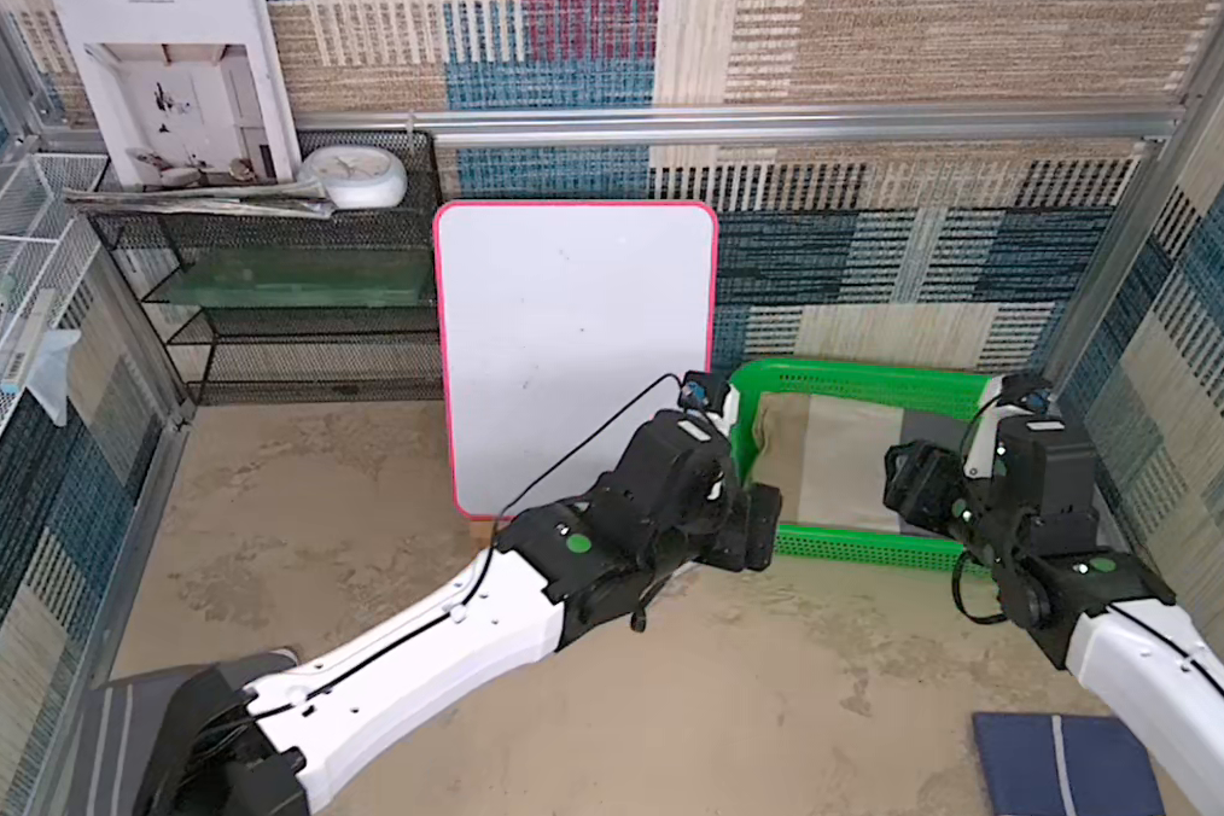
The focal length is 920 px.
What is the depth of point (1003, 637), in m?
0.99
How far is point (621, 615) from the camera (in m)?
0.59
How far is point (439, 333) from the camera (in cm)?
94.2
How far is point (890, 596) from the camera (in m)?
1.03
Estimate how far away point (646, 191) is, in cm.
104.7
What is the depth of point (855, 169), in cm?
103.1
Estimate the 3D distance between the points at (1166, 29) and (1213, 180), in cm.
16.1
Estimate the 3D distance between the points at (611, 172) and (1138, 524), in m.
0.75
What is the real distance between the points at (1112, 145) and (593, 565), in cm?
83.8
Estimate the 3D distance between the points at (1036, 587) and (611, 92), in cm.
64.2
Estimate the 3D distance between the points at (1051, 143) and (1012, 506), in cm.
56.3
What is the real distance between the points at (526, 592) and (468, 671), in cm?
5.7
